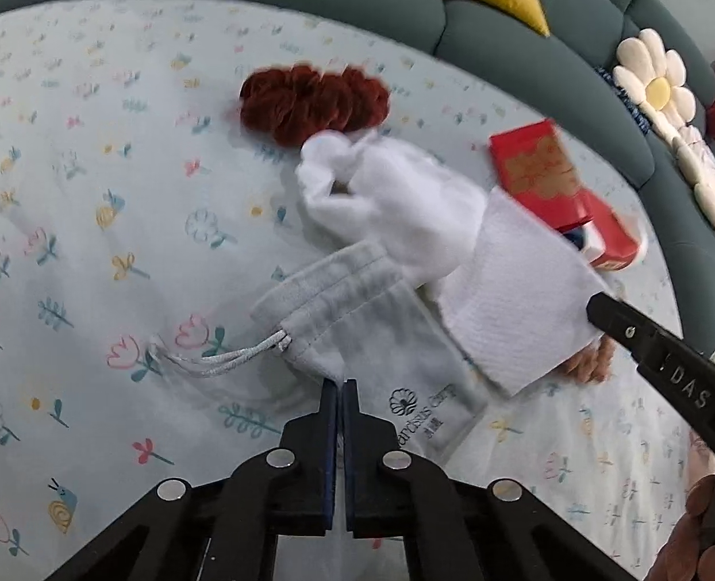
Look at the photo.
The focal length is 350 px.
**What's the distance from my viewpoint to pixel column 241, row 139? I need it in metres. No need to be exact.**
About 0.18 m

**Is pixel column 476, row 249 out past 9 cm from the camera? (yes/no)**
Yes

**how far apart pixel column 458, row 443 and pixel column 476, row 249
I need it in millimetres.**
About 101 mm

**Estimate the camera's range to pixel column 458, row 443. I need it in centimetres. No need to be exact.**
About 15 cm

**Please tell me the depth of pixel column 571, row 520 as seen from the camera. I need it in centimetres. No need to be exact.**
About 15 cm

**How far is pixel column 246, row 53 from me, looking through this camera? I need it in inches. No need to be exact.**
About 8 in

